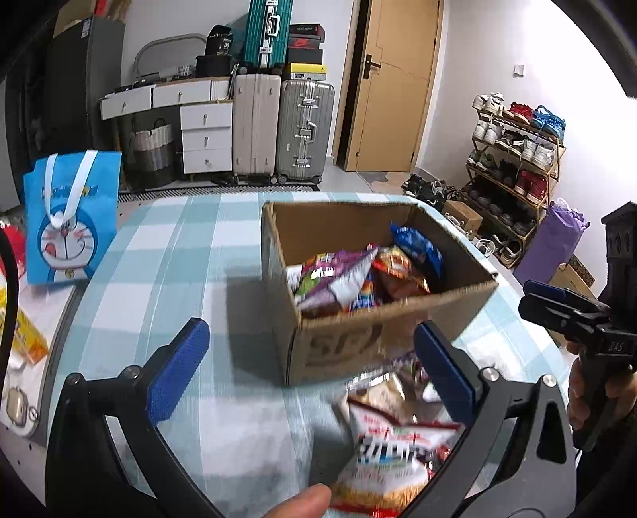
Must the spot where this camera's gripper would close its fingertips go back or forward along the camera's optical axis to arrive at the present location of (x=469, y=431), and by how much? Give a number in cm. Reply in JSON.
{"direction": "back", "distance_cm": 8.7}

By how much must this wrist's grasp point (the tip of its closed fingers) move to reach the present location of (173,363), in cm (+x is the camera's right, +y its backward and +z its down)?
(-5.1, 5.6, 0.8)

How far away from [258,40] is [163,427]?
8.672ft

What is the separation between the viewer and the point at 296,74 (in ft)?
6.59

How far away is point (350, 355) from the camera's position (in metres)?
0.21

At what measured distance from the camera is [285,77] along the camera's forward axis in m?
2.02

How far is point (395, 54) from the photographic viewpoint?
215.2cm

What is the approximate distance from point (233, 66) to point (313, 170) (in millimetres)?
1394

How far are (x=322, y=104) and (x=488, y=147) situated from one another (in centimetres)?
173.8

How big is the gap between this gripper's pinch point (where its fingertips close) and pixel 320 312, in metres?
0.11

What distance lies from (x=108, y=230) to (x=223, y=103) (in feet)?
6.24

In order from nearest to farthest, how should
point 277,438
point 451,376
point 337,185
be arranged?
point 451,376 < point 277,438 < point 337,185

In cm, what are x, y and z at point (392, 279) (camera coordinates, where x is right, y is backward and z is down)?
(9.7, -28.3, 3.6)

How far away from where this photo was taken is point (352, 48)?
7.209 ft

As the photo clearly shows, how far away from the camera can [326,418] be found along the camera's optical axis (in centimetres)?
22.8

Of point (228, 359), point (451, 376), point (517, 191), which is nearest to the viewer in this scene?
point (451, 376)

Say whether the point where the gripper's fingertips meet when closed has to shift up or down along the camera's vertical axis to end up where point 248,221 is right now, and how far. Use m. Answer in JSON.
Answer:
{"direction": "up", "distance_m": 0.096}

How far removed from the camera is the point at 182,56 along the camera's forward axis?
1748 millimetres

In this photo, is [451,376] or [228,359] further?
[228,359]

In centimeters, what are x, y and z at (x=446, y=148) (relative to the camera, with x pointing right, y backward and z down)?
(174.8, -263.2, -128.9)

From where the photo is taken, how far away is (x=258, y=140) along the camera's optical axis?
7.002 ft

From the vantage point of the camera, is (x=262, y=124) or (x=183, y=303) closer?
(x=183, y=303)

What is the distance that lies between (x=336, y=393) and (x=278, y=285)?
14.7 centimetres

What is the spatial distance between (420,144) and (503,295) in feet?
10.74

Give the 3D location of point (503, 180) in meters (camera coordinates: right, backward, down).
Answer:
(1.727, -1.638, -0.615)

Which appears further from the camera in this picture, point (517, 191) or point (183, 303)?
point (517, 191)

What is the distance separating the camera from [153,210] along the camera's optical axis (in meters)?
0.53
